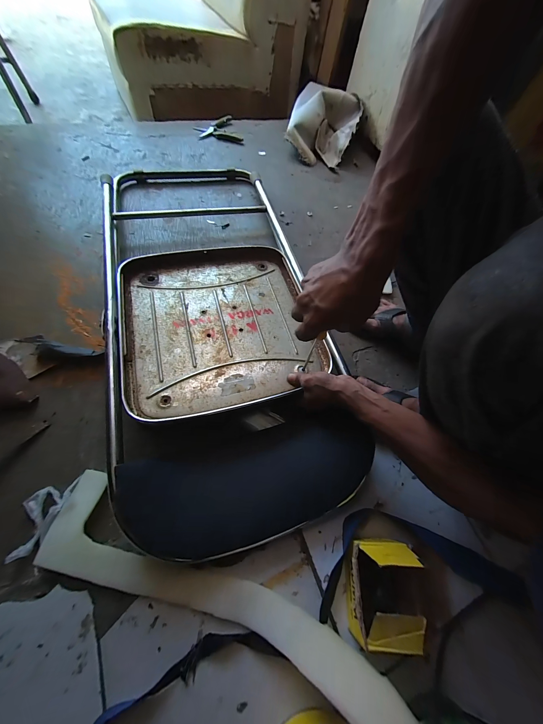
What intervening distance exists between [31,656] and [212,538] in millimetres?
255

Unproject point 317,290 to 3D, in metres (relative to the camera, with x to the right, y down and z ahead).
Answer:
(0.051, -0.079, 0.275)

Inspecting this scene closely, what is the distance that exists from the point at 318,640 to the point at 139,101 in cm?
152.6

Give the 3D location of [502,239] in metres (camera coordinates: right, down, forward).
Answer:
(0.295, -0.156, 0.320)

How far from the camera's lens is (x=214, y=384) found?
1.484 ft

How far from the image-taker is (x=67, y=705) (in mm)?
460

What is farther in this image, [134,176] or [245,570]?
[134,176]

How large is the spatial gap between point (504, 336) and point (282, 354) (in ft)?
1.207

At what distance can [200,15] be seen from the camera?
0.969 m

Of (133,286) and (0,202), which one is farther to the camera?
(0,202)

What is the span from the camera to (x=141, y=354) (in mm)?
465

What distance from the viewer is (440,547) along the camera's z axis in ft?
1.373

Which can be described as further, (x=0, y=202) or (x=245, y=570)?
(x=0, y=202)

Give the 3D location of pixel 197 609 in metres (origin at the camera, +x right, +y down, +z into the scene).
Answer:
(-0.105, 0.348, 0.353)

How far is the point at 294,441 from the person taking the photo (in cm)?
44.9

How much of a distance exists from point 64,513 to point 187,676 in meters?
0.277

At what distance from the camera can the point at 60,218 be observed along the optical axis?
0.637 metres

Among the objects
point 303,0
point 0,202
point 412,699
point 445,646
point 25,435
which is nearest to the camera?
point 412,699

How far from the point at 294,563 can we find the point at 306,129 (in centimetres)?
119.5

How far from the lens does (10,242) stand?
584 millimetres

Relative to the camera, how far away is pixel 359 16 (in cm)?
87.7

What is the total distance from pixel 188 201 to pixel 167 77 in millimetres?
586

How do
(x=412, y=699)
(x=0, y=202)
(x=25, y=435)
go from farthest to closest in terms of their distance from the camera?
(x=0, y=202)
(x=25, y=435)
(x=412, y=699)
